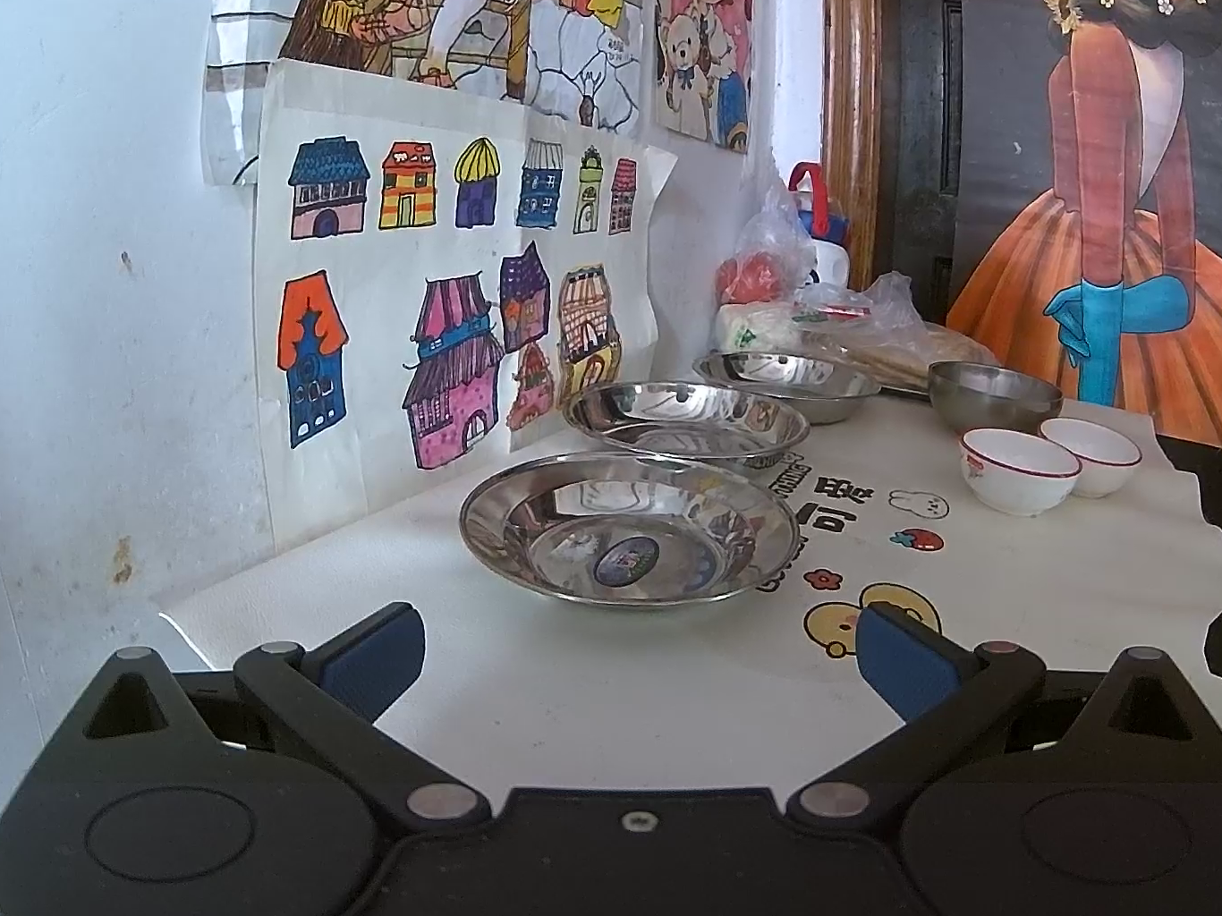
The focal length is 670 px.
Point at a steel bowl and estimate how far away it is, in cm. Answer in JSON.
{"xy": [634, 531], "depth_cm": 35.1}
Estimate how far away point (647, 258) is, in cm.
57.6
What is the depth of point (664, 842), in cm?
5.4
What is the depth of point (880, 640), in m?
0.124
